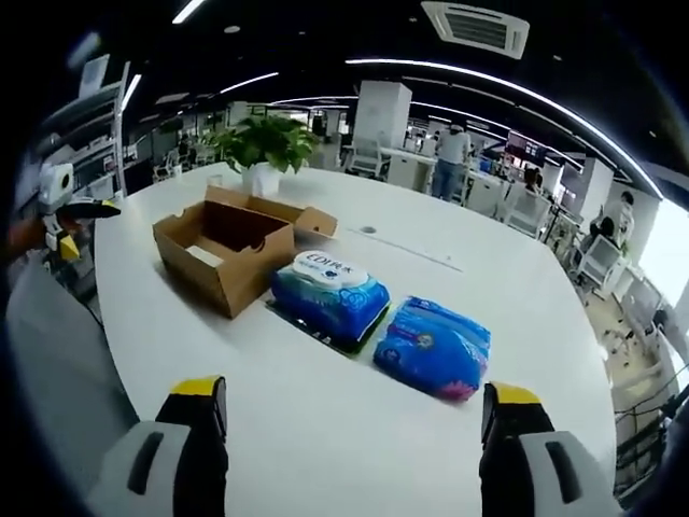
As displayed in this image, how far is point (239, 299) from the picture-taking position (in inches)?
11.49

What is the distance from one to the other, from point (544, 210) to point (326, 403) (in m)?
2.980

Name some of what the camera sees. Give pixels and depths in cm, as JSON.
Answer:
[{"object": "open shoe box", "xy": [231, 248], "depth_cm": 43.4}, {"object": "dark mat", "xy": [324, 326], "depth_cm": 28.7}]

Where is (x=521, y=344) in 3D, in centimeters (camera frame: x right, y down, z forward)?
(28.8, 11.5, 30.4)

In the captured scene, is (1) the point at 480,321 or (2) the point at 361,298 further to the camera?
(1) the point at 480,321

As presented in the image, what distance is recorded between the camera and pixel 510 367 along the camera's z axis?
265 millimetres

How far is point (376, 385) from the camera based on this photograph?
0.243 metres

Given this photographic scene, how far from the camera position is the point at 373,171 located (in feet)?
10.300

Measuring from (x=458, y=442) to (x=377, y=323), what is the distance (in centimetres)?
19.4

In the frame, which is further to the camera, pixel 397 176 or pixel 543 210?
pixel 397 176

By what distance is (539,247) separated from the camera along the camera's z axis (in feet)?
2.374

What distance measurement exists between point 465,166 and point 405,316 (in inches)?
110.45

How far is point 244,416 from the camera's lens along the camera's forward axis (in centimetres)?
18.7

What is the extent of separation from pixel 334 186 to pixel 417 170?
98.28 inches

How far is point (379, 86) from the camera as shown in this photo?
418.6cm

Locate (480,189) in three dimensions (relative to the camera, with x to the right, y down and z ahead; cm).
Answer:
(169.5, -119.3, 256.5)

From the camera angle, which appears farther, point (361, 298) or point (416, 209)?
point (416, 209)

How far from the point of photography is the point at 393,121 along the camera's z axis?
4576 mm
